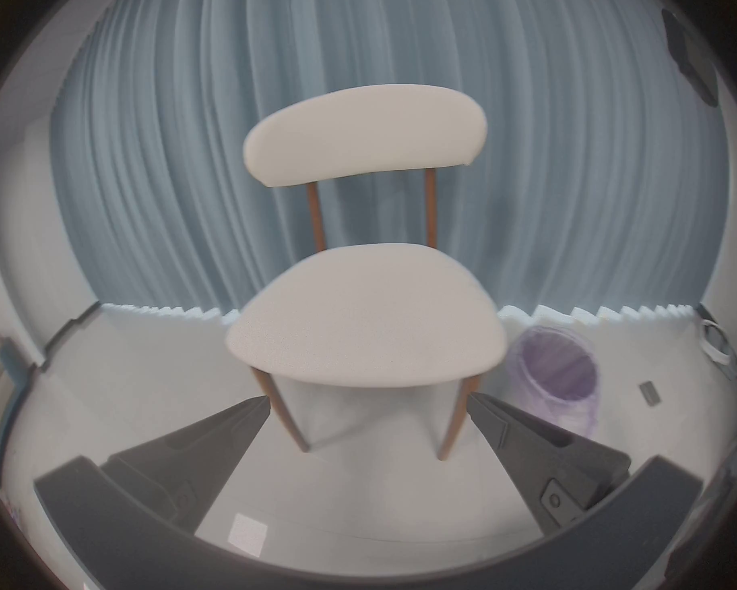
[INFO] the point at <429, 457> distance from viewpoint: 44cm
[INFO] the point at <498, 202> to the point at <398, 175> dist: 36cm
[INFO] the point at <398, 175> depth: 54cm
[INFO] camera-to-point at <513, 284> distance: 78cm
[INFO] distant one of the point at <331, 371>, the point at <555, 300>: the point at <555, 300>
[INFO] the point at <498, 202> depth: 61cm
